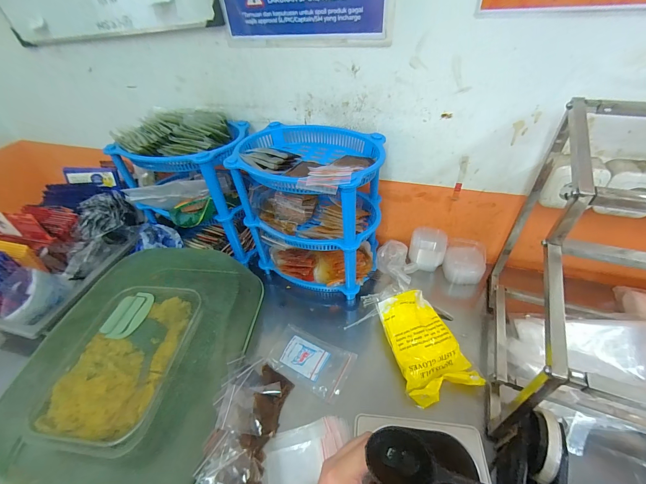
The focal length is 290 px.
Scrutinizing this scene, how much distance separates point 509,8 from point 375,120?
9.74 inches

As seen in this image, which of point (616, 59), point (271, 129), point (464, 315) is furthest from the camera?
point (464, 315)

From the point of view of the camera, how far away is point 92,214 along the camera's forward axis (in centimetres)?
67.2

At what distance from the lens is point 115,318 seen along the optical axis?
19.00 inches

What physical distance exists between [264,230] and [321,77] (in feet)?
1.04

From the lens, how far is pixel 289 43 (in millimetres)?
536

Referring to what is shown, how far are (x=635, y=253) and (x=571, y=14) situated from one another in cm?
33.0

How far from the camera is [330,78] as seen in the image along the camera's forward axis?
1.818 feet

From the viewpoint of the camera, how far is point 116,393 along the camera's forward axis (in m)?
0.50

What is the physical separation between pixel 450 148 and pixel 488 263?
0.30m

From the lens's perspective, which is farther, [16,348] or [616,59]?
[16,348]

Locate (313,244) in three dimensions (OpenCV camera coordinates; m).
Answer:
(-0.018, 0.005, 0.570)

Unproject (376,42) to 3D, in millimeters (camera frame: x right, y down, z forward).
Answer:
(90, -335, 492)

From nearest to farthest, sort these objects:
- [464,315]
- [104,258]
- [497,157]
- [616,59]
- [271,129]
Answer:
1. [616,59]
2. [497,157]
3. [271,129]
4. [104,258]
5. [464,315]

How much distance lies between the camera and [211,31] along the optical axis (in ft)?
1.84

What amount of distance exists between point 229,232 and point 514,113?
601mm

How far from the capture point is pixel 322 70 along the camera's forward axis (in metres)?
0.55

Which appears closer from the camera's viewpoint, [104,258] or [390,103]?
[390,103]

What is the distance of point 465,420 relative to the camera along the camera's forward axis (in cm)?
49.1

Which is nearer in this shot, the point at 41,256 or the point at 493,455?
the point at 493,455

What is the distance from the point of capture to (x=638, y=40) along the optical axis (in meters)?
0.40

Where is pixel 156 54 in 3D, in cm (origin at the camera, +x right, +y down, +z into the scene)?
(-35.9, -40.7, 63.4)

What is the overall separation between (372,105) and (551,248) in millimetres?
384
